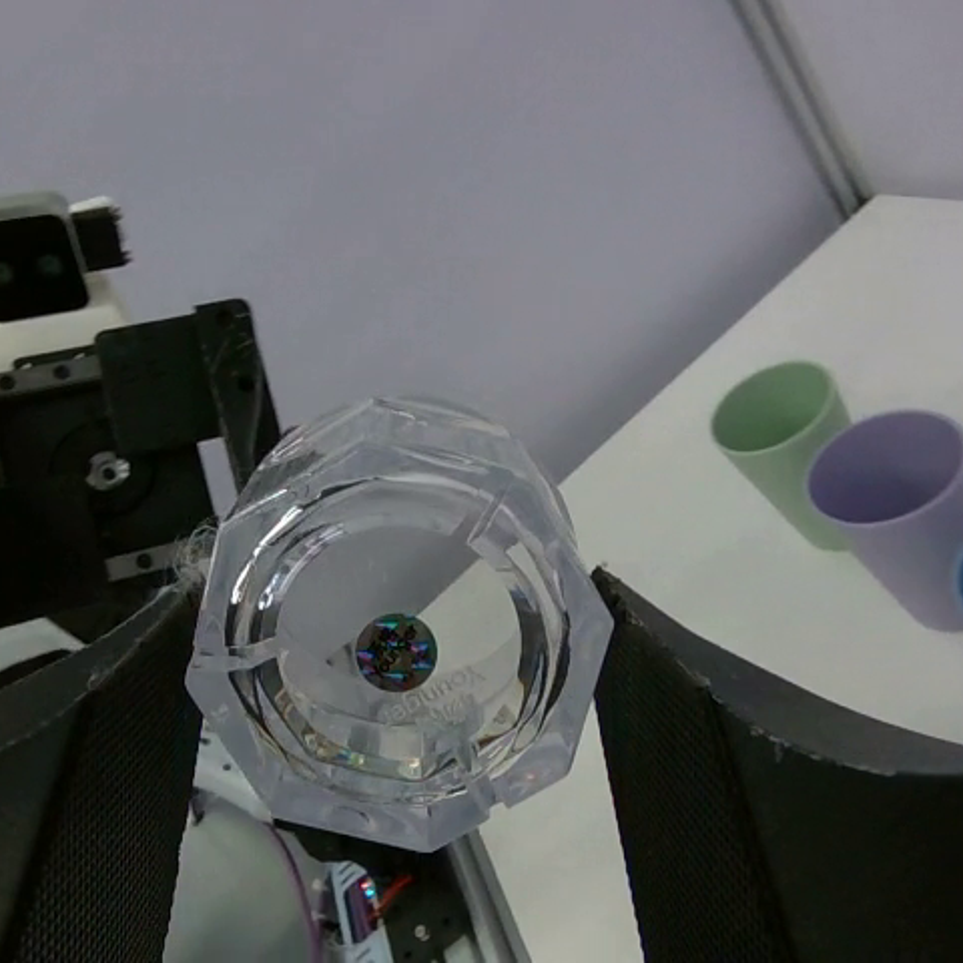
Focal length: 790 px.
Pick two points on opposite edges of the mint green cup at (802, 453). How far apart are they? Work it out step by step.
Real size ≈ 7.5 cm
Edges: (763, 492), (847, 412)
Apparent size = √((847 − 763)² + (492 − 412)²) = 116 px
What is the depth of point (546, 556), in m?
0.12
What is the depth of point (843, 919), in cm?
6.4
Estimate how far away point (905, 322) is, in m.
0.68
